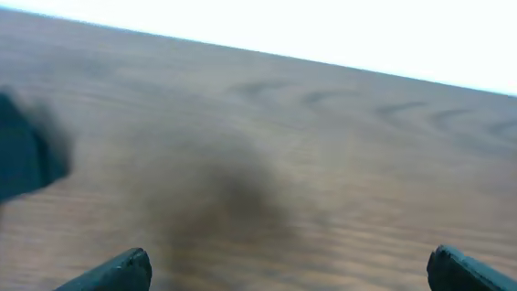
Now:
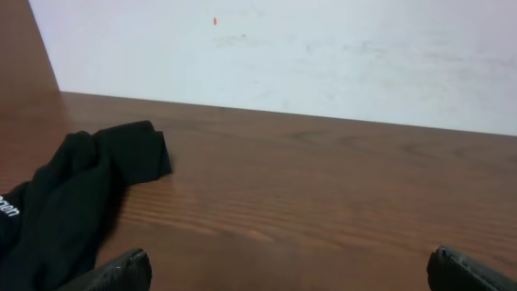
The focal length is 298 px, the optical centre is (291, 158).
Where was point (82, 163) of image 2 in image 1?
out of view
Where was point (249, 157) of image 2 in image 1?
[187, 135]
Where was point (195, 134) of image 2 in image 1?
[105, 87]
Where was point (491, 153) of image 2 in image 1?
[471, 121]
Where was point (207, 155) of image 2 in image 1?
[126, 132]
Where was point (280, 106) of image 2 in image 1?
[229, 36]
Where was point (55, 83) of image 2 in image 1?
out of view
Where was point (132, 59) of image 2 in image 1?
out of view
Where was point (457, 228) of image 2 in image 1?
[430, 244]
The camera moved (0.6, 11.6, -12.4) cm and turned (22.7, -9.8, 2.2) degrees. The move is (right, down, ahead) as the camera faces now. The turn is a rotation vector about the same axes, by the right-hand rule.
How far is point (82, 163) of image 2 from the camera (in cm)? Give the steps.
Match in image 1: out of view, so can't triangulate
Depth by eye ≈ 31.4 cm
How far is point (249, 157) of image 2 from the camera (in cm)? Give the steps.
Match in image 1: (187, 135)
Lens distortion: small
Without the rotation = (187, 135) rotated by (-22.7, 9.8, -2.2) degrees = (240, 258)
Disparity in y = 258 - 157 = 101 px
Pixels from centre = 258 - 158 = 100 px
Depth = (focal length · move down - pixels from centre · move ahead) / disparity = (298 · 11.6 - 100 · (-12.4)) / 101 = (3456.8 - (-1240)) / 101 = 4696.8 / 101 = 46.5 cm
